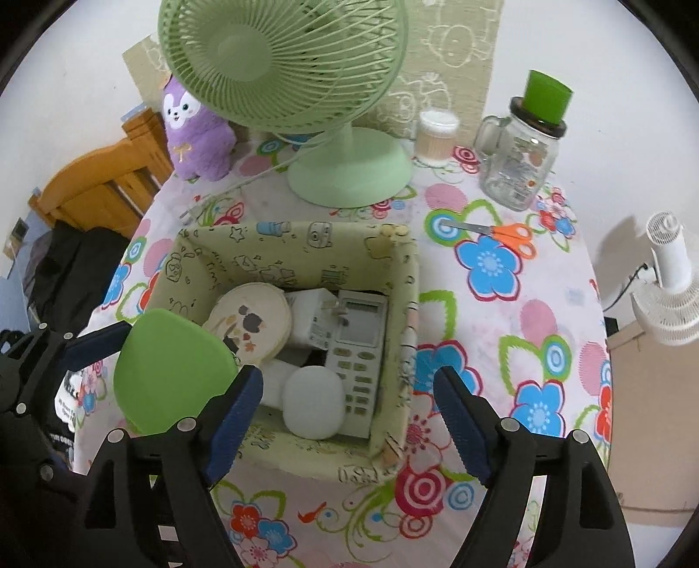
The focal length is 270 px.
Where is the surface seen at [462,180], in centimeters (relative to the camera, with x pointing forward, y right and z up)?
(32.4, 16.1, 16.5)

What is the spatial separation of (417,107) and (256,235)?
0.33m

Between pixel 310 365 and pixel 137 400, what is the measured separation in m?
0.14

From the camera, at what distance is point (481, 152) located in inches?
11.53

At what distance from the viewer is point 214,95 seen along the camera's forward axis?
0.16m

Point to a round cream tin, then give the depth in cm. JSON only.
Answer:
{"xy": [249, 321], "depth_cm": 20.1}

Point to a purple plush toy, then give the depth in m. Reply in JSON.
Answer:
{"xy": [195, 131], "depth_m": 0.291}

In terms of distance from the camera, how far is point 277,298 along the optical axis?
209mm

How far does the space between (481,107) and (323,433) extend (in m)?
0.46

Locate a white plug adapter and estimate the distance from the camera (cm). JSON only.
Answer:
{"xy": [313, 321], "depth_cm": 20.1}

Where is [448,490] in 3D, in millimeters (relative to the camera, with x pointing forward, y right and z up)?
(179, 88, -167)

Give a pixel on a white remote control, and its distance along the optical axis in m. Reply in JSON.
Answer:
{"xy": [361, 345], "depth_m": 0.215}

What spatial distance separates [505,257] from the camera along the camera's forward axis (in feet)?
0.89

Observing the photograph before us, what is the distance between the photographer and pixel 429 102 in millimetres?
310

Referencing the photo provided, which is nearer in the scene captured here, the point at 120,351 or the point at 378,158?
the point at 120,351

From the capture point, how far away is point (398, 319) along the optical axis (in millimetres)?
168

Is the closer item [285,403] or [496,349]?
[285,403]

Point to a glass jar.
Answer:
(518, 157)

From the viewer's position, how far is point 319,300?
209mm

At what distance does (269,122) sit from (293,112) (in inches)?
1.21

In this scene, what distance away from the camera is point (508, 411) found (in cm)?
20.2

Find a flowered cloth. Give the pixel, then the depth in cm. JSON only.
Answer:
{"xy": [503, 350], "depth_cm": 22.7}

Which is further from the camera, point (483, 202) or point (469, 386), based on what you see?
point (483, 202)
